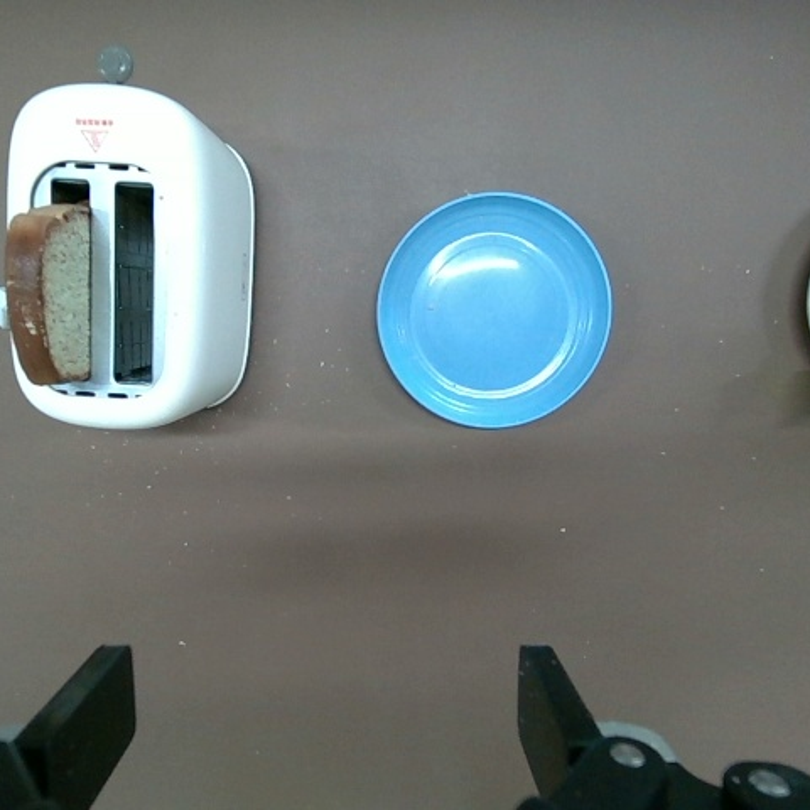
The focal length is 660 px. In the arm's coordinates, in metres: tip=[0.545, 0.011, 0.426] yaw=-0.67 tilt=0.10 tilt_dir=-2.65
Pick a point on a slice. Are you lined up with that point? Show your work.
Slice: pixel (48, 248)
Where the gripper would land: (377, 396)
Offset right in the picture ≈ -0.175 m
Offset up in the picture ≈ 0.121 m
Picture right, in the arm's axes = (cos(yaw), sin(yaw)) = (cos(-0.67), sin(-0.67)) = (0.784, -0.621)
Picture up, in the arm's axes = (-sin(yaw), cos(yaw)) = (0.621, 0.784)
Move = offset right × picture right + offset up × picture up = -0.175 × (0.784, -0.621) + 0.121 × (0.621, 0.784) = (-0.062, 0.204) m
Goal = tip + move = (0.545, 0.011) + (-0.062, 0.204) = (0.483, 0.215) m
Length of the move = √((-0.062)² + 0.204²) = 0.213 m
Lined up (within 0.02 m)? 0.213 ≥ 0.02, so no
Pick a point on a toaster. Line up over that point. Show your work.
Toaster: pixel (167, 193)
Where the gripper would land: (377, 396)
Offset right in the picture ≈ -0.126 m
Offset up in the picture ≈ 0.158 m
Picture right, in the arm's axes = (cos(yaw), sin(yaw)) = (cos(-0.67), sin(-0.67)) = (0.784, -0.621)
Picture up, in the arm's axes = (-sin(yaw), cos(yaw)) = (0.621, 0.784)
Move = offset right × picture right + offset up × picture up = -0.126 × (0.784, -0.621) + 0.158 × (0.621, 0.784) = (-0.001, 0.202) m
Goal = tip + move = (0.545, 0.011) + (-0.001, 0.202) = (0.544, 0.213) m
Length of the move = √((-0.001)² + 0.202²) = 0.202 m
Already lined up (within 0.02 m)? 0.202 ≥ 0.02, so no
